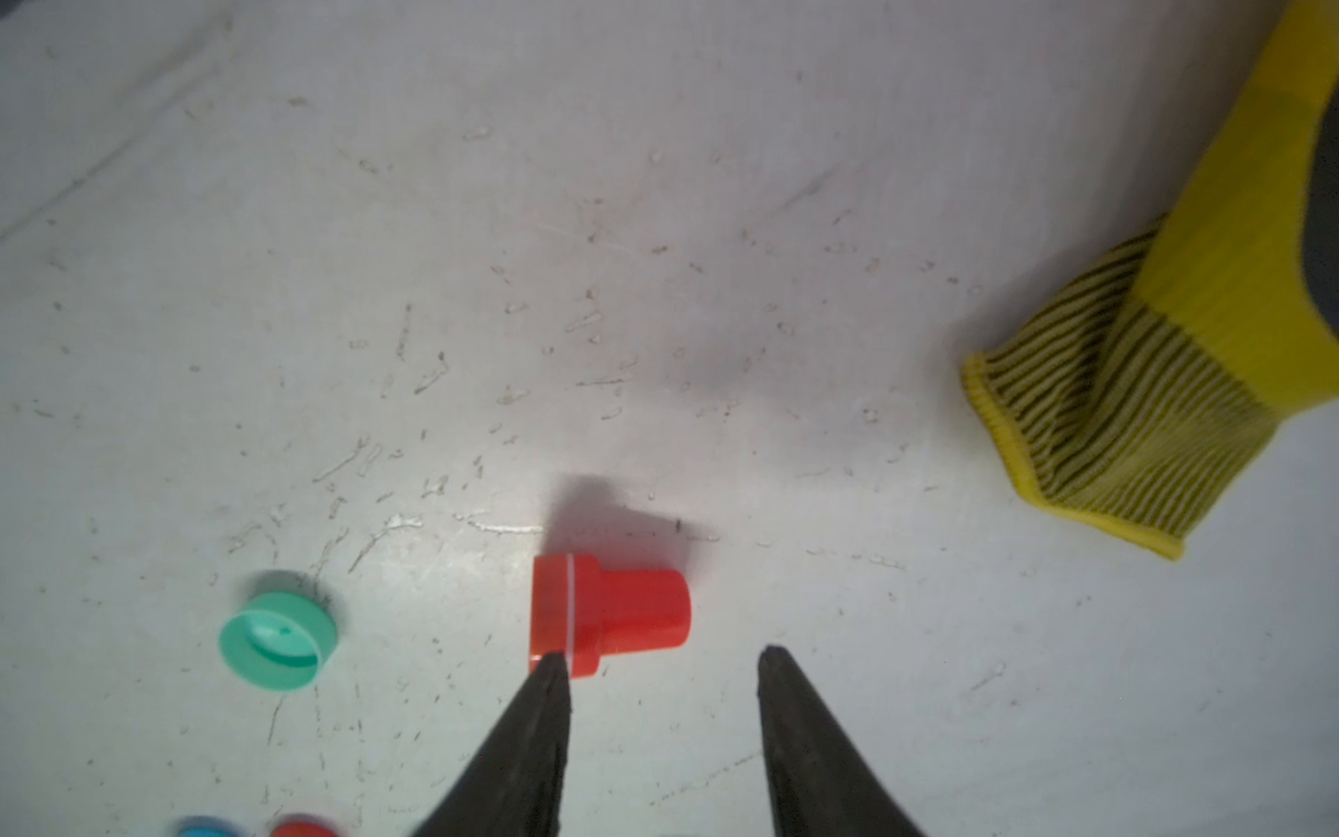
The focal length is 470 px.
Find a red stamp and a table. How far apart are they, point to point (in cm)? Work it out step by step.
Red stamp: at (608, 616), depth ≈ 11.4 cm
Table: at (653, 290), depth ≈ 10.4 cm
Gap in the image plane ≈ 7.2 cm
Depth gap = 11.4 - 10.4 = 1.0 cm
Total distance = sqrt(gap in the image plane^2 + depth gap^2) = sqrt(7.2^2 + 1.0^2) = 7.3 cm
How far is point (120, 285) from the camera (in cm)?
10.2
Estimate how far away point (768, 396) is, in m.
0.11
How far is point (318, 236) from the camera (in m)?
0.10
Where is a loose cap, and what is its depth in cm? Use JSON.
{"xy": [280, 641], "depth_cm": 13.3}
